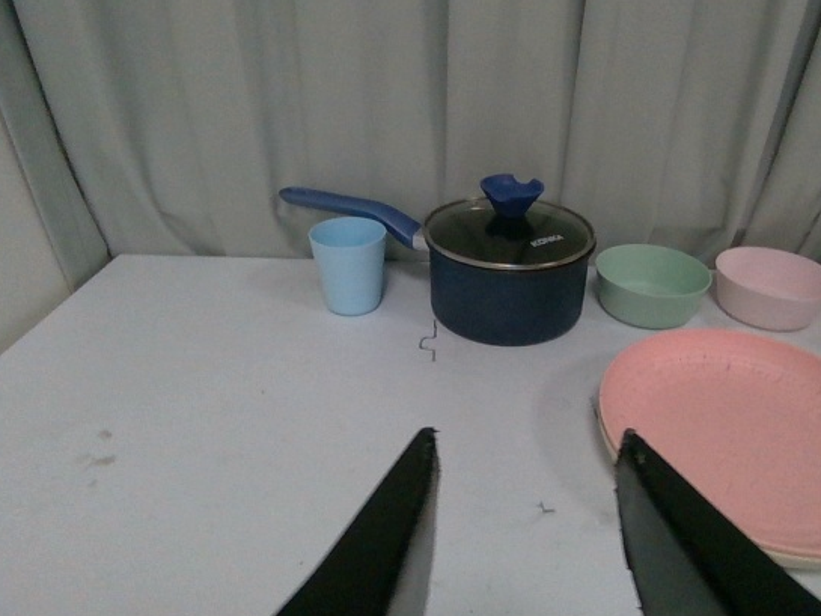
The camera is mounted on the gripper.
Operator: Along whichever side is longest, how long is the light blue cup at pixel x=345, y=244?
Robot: 10.2 cm.
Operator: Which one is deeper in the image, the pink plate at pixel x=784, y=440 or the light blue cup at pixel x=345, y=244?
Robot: The light blue cup.
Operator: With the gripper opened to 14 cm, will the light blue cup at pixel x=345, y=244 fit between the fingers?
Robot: Yes.
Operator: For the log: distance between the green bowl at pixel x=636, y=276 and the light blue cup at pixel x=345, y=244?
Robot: 32.4 cm.
